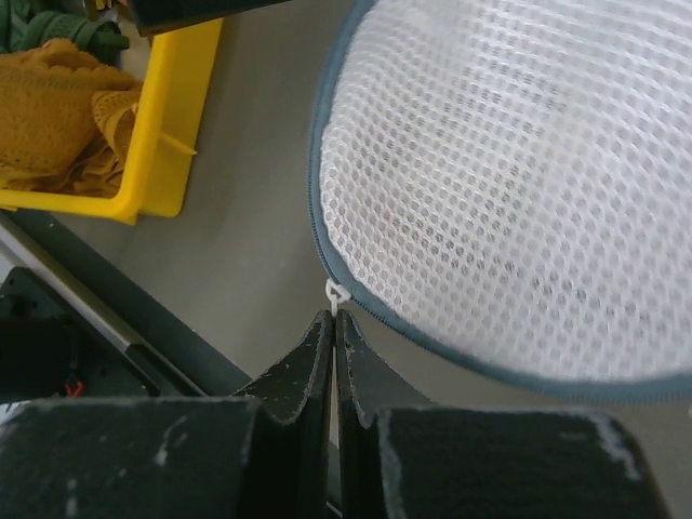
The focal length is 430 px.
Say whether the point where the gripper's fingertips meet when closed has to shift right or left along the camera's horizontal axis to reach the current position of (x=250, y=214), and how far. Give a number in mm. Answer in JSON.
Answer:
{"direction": "left", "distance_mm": 65}

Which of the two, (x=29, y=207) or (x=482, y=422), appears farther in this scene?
(x=29, y=207)

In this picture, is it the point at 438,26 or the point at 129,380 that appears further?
the point at 129,380

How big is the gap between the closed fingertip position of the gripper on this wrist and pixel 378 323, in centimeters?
11.6

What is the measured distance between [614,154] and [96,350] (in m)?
0.350

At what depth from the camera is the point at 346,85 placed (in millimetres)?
151

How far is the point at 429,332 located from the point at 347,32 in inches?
4.37

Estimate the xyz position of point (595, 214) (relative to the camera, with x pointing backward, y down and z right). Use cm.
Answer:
(-11.6, -1.3, 6.9)

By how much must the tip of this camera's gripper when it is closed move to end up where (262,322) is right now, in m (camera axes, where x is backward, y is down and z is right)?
(-0.139, 0.020, -0.053)

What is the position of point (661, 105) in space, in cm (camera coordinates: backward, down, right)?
(-10.9, -4.1, 8.2)

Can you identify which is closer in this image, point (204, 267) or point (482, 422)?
point (482, 422)

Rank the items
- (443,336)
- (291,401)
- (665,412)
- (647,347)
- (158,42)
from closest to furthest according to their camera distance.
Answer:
1. (291,401)
2. (647,347)
3. (443,336)
4. (665,412)
5. (158,42)

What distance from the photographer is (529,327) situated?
123 millimetres

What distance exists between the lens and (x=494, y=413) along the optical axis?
0.109ft

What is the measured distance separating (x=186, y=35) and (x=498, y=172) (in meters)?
0.269

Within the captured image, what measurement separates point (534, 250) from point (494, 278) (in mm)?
14

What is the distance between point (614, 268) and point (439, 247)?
48 mm

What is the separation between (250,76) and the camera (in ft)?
1.068

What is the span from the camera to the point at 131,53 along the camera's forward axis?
0.332 meters

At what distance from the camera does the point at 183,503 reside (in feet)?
0.094

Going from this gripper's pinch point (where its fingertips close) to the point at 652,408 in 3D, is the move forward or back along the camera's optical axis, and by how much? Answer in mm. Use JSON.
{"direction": "forward", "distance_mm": 57}

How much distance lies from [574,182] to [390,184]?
0.179 feet

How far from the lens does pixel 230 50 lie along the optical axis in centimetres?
33.6

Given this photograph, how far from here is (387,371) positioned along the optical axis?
0.301 ft

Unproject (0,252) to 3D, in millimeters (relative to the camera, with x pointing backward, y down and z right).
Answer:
(-392, -10, -324)

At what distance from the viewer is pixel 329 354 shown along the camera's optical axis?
4.07 inches

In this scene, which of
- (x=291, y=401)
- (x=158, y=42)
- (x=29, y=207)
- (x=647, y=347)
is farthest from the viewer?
(x=29, y=207)
